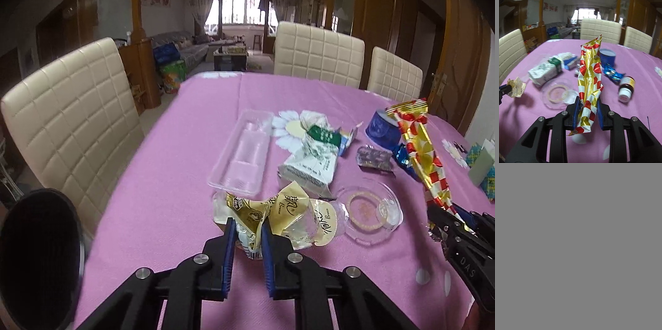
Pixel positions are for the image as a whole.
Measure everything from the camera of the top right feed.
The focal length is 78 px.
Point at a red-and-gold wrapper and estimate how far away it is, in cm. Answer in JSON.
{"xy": [590, 75], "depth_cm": 14.0}
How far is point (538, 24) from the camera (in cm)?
143.4
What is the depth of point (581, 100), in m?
0.11
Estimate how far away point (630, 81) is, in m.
0.18
